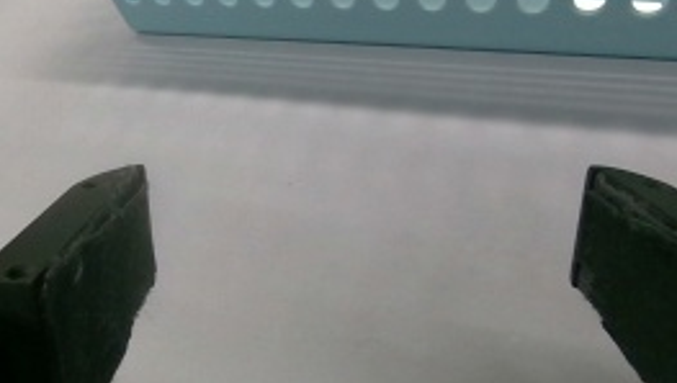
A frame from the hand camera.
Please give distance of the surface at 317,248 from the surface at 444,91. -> About 67 millimetres apart.
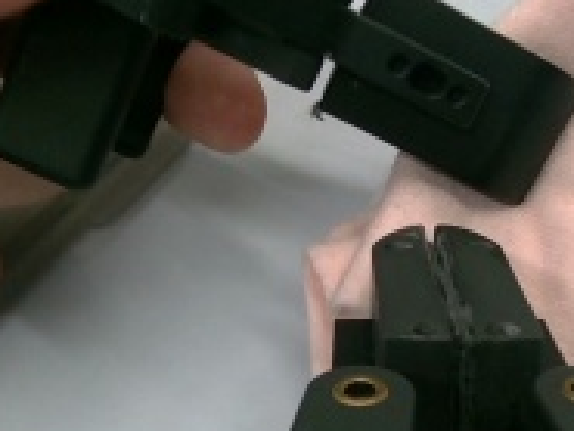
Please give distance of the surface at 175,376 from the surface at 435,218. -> About 69 millimetres apart.
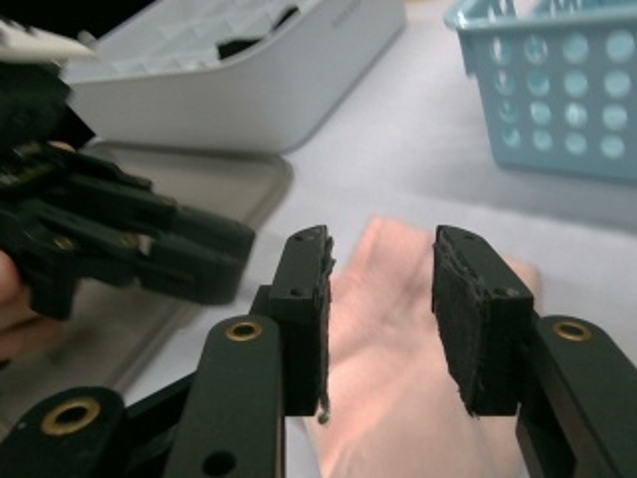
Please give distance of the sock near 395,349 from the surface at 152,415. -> About 128 millimetres apart.
